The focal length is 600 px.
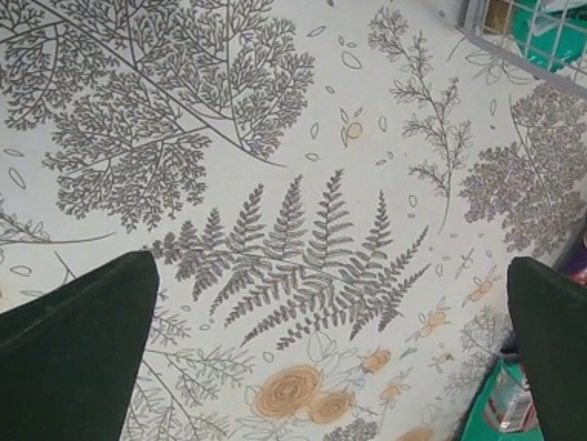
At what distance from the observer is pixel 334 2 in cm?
21.9

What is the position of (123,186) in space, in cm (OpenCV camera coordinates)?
(-6.2, -1.3, 22.7)

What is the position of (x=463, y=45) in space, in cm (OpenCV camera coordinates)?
(7.4, -7.6, 25.5)

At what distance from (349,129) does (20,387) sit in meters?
0.187

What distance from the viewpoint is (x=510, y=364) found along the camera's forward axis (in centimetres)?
41.3

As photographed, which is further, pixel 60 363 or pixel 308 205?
pixel 308 205

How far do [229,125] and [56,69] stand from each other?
6.4 cm

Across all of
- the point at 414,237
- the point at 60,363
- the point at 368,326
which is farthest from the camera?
the point at 368,326

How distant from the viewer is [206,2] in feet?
0.659

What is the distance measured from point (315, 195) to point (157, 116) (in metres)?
0.082

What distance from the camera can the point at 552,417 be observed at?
0.118 meters

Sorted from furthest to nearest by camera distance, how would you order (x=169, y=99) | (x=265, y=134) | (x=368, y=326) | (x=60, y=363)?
(x=368, y=326), (x=265, y=134), (x=169, y=99), (x=60, y=363)

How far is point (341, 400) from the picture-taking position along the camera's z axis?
1.203 ft

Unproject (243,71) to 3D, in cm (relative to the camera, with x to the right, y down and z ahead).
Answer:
(-1.8, -5.5, 22.0)

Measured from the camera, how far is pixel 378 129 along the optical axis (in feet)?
0.858

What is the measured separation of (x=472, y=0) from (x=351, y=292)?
15.5 centimetres

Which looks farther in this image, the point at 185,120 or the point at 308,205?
the point at 308,205

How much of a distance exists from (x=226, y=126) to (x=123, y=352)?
0.386ft

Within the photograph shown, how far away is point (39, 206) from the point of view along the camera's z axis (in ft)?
0.715

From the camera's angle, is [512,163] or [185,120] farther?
[512,163]

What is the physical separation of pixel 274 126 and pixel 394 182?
74 mm

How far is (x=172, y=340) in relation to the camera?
281mm

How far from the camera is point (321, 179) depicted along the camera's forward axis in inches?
10.39
